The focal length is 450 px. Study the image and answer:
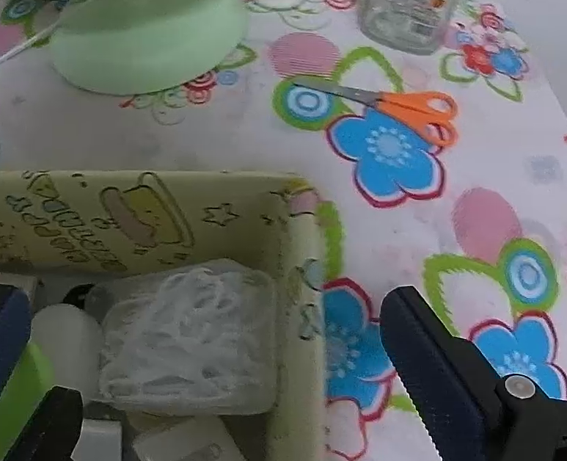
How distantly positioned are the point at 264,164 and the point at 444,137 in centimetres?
13.1

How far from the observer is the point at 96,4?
0.31 m

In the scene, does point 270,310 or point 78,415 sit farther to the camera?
point 270,310

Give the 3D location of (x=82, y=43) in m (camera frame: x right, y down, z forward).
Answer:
(-0.158, -0.148, 0.312)

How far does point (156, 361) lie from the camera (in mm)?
174

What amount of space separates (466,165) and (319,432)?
22.6 centimetres

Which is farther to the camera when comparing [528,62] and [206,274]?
[528,62]

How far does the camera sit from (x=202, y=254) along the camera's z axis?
0.666 feet

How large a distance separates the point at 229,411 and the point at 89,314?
8.8cm

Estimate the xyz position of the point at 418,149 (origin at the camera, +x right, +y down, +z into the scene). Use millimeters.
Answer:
(94, -53, 298)

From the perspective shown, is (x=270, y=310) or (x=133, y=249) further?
(x=133, y=249)

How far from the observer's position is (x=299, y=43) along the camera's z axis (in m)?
0.34

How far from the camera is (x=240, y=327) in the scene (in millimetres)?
169

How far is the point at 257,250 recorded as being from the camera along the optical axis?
20.5 centimetres

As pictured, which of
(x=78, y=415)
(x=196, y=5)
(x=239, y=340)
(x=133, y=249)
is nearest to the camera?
(x=78, y=415)

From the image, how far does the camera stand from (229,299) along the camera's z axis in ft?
0.56

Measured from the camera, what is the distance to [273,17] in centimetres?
35.8

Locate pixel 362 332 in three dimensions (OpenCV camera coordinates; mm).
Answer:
(44, 55, 239)

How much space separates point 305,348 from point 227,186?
2.60 inches

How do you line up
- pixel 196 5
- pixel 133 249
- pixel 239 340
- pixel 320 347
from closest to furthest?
pixel 320 347
pixel 239 340
pixel 133 249
pixel 196 5

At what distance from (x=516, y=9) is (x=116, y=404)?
592mm

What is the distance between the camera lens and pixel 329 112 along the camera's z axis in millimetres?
309

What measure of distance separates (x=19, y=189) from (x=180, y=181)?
6.8cm
